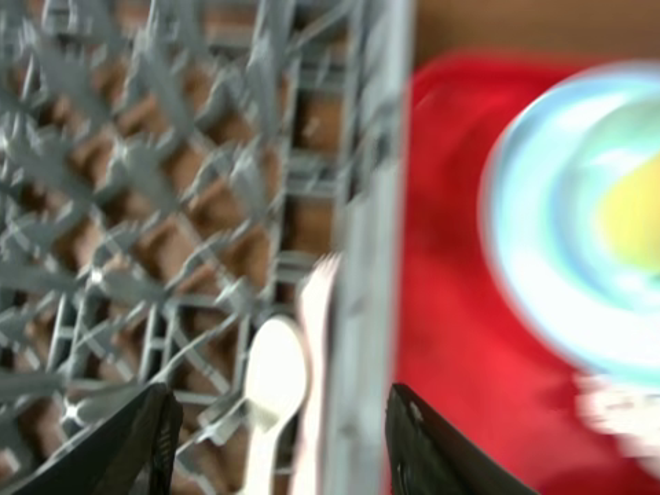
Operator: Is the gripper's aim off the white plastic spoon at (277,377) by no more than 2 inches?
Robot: no
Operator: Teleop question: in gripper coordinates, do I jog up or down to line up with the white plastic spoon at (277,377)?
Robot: down
